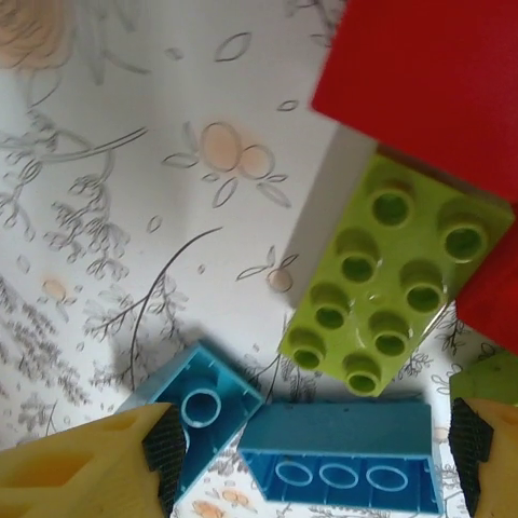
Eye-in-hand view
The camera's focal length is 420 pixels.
<question>If arms enter from the left and right edges of the photo and the nearer arm always does the grasp, should the left arm take the lime green brick at (410, 240)?</question>
<answer>no</answer>
<question>Would taping a card over the right half of the image leave the lime green brick at (410, 240) mostly uncovered?</question>
<answer>no</answer>
<question>Sorting the image centre and the blue brick at (359, 453) by x descending, which comes first, the centre or the object?</question>
<answer>the object</answer>
